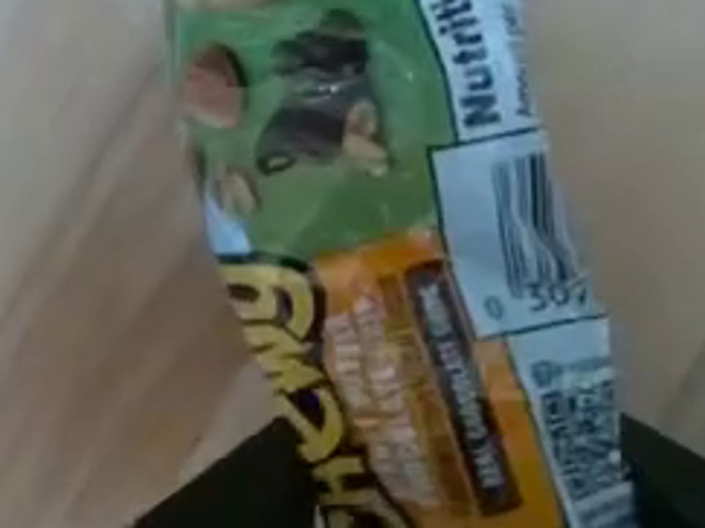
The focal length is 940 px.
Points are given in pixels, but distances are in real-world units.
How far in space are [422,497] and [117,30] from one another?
0.061m

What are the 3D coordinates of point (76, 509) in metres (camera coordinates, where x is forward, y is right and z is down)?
(0.114, -0.034, 0.030)

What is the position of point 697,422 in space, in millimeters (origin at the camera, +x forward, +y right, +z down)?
(106, 39, 18)

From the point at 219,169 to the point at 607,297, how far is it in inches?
1.85

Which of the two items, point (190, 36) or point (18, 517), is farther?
point (18, 517)

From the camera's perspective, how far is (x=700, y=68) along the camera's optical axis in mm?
101

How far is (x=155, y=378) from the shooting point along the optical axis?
0.365ft

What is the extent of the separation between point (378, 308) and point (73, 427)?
4.9 cm

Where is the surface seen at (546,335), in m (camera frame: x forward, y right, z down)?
(0.081, 0.017, 0.006)

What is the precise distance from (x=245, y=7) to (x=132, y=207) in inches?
1.38

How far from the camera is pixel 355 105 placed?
0.081m

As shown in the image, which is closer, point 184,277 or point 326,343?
point 326,343

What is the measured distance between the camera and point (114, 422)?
11.2 centimetres

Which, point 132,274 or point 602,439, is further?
point 132,274

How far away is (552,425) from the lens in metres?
0.082

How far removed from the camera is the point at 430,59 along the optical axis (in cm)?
7.9

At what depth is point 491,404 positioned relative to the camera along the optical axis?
83 millimetres

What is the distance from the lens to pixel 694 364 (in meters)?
0.105

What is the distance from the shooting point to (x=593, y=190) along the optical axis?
0.341 feet

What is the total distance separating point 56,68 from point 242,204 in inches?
1.46
